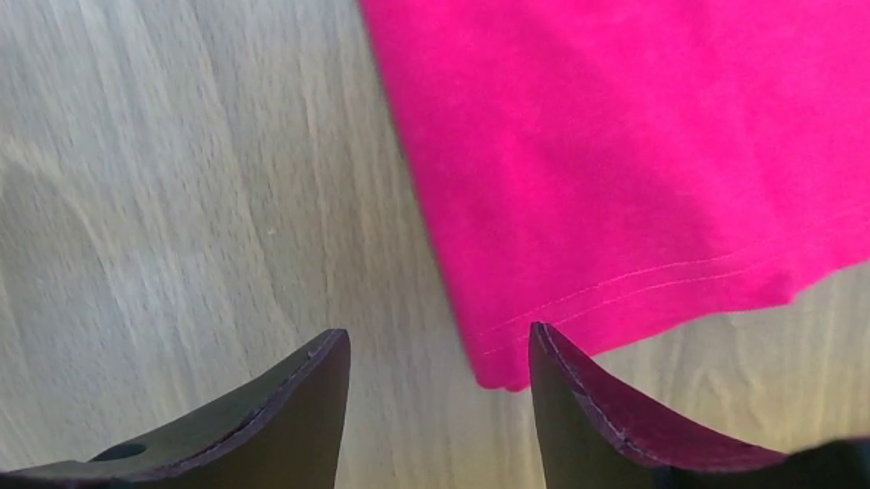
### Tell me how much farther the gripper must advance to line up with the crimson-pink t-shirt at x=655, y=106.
68 mm

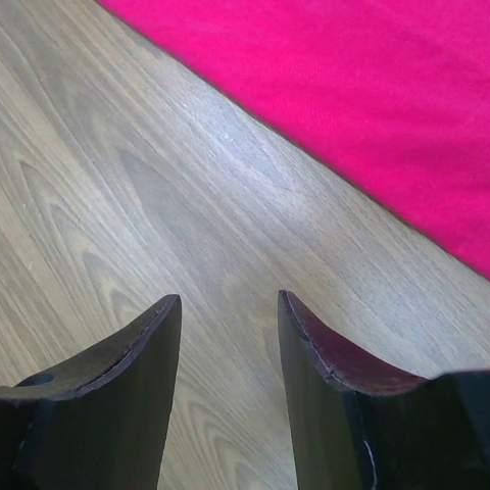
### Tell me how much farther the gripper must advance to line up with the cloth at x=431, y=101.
133 mm

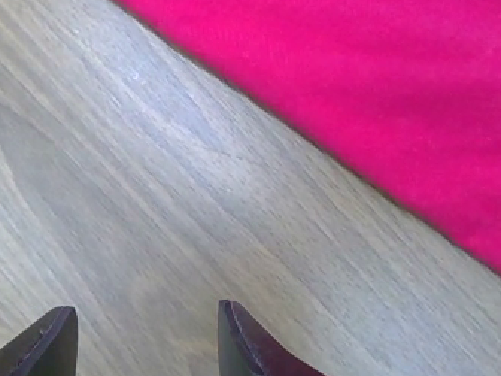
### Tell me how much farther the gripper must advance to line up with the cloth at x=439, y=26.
135 mm

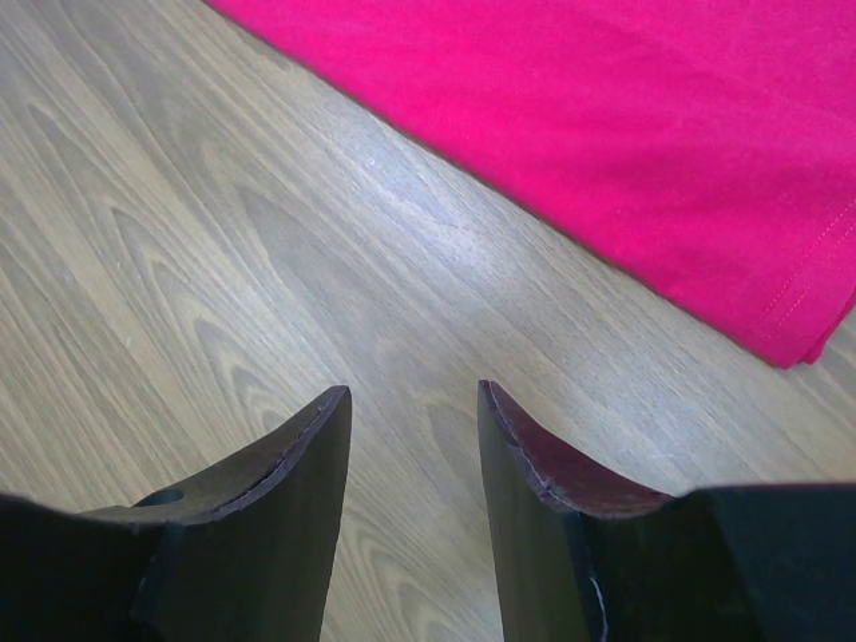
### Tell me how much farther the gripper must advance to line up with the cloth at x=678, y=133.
131 mm

